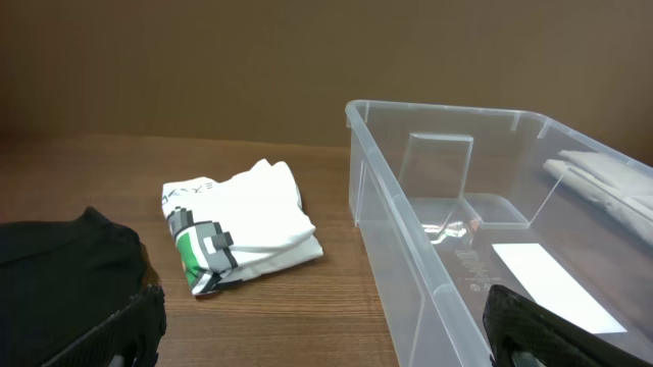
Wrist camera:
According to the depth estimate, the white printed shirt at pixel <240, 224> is 13.3 in from the camera.
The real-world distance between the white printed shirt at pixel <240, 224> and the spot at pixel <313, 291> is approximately 3.9 in.
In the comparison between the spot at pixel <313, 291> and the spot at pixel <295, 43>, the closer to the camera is the spot at pixel <313, 291>.
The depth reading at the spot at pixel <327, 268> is 13.7 in.
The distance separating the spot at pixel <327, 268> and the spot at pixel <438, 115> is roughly 9.7 in.
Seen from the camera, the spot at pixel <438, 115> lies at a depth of 17.1 in.
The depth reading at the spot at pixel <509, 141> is 18.3 in.
